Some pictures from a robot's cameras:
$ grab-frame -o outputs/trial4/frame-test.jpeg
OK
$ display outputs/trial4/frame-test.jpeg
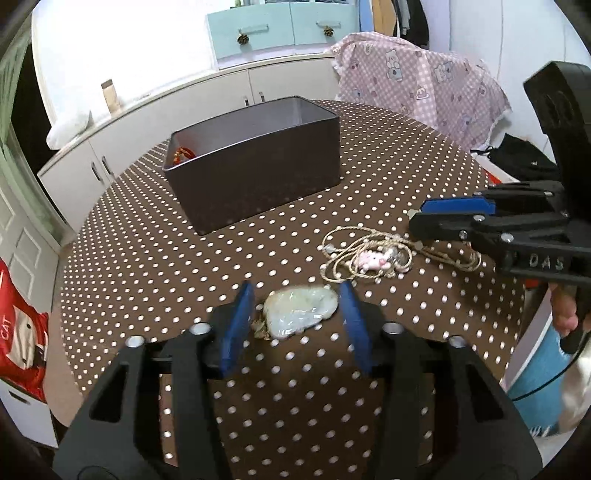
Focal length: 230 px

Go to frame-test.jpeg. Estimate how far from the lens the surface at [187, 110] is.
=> 75.3 cm
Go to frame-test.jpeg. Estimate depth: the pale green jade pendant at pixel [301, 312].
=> 12.0 cm
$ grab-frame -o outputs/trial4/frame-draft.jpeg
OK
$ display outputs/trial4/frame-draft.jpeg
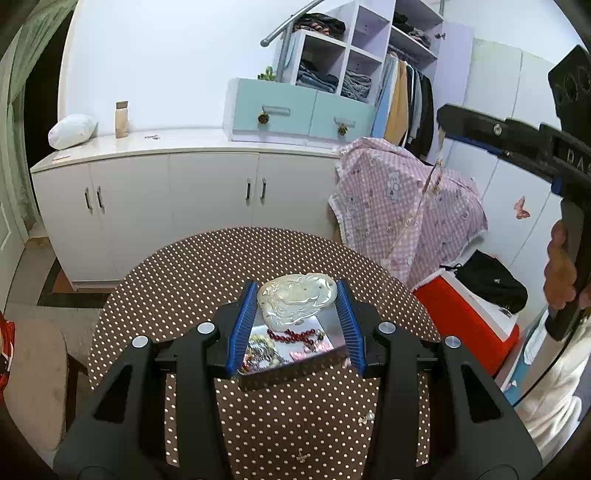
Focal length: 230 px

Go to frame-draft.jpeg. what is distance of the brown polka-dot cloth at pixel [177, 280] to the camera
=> 33.5 cm
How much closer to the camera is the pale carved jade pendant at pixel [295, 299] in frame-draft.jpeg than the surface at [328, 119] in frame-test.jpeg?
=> 4.6 cm
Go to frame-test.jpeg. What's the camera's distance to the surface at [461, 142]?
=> 78.2 cm
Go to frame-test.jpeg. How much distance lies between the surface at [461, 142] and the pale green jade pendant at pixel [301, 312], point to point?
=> 109.2 cm
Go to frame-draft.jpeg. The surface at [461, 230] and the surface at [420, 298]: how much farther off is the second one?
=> 17.6 cm
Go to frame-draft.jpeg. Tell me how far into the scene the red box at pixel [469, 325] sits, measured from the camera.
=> 83.5 cm
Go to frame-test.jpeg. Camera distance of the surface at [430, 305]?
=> 12.0 cm
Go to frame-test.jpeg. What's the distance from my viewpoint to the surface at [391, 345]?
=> 6.3 cm
